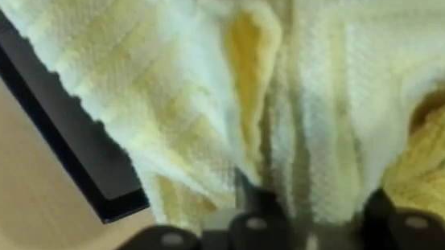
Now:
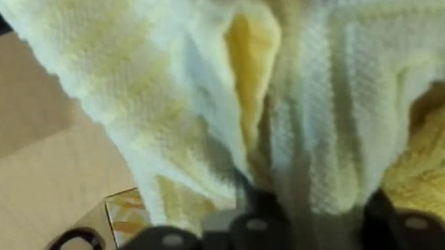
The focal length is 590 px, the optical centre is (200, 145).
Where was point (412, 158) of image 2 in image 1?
moved
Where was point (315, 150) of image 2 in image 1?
moved
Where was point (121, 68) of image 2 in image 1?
moved
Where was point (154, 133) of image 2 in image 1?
moved
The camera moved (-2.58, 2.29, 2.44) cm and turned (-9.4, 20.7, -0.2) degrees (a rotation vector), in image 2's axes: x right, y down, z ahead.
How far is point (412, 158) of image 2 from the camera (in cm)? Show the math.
Same point in image 1: it moved, so can't triangulate
Depth by eye ≈ 14.7 cm
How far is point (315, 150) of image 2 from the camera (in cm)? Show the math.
Same point in image 1: it moved, so can't triangulate
Depth by eye ≈ 13.4 cm
